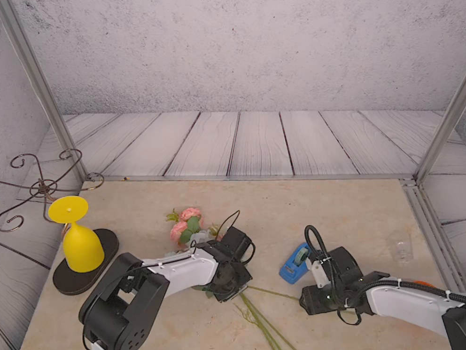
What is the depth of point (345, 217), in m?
1.130
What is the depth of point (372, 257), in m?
1.035
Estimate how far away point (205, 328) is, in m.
0.898
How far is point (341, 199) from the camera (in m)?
1.186
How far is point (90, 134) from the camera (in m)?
1.141
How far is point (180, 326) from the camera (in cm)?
89.8
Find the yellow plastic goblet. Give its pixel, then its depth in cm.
(81, 249), 77.0 cm
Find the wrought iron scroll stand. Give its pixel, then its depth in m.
(43, 187), 0.774 m
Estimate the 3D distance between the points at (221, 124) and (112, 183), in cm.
44.3
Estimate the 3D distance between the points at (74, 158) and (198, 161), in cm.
40.9
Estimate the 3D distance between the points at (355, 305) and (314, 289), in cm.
16.6
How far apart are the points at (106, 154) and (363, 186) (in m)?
0.881
